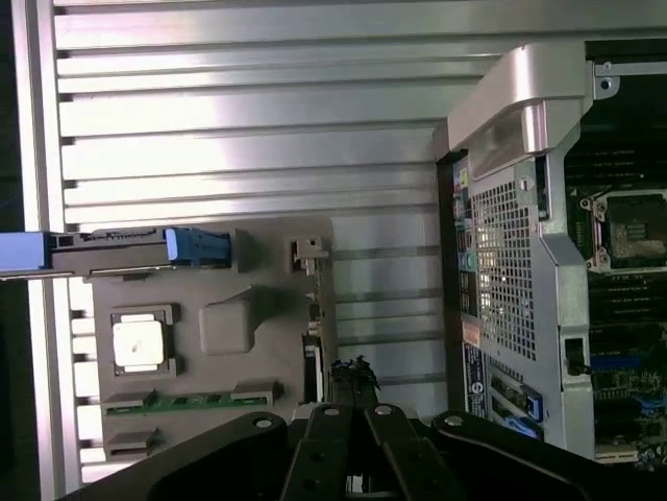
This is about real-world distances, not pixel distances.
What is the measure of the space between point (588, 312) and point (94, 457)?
16.53 inches

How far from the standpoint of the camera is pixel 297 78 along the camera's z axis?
37.9 centimetres

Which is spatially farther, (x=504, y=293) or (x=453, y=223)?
(x=453, y=223)

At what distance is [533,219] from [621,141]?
0.213 meters

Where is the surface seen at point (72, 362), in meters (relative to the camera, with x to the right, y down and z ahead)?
(-0.240, 0.099, 0.375)

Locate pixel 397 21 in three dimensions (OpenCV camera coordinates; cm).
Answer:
(6.1, -21.8, 38.0)

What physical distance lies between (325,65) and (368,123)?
6.7cm

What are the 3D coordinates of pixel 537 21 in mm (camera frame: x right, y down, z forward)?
(192, -219, 380)

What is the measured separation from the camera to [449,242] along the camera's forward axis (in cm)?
36.5

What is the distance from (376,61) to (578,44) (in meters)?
0.200

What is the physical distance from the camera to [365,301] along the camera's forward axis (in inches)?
15.01

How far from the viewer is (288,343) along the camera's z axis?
37.5cm

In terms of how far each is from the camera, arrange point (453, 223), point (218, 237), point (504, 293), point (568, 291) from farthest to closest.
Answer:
point (453, 223) → point (218, 237) → point (504, 293) → point (568, 291)

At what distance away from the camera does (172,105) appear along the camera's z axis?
14.86 inches

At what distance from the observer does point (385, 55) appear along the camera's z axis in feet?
1.245

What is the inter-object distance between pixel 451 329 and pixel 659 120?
0.812 ft

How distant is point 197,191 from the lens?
1.240ft

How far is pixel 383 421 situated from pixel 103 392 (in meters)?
0.352

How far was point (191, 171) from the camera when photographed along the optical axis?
0.378m

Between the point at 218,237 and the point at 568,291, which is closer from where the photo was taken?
the point at 568,291

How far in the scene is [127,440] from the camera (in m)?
0.349

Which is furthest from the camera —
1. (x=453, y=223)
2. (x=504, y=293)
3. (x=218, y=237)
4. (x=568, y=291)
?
(x=453, y=223)

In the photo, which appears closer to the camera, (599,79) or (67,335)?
(599,79)
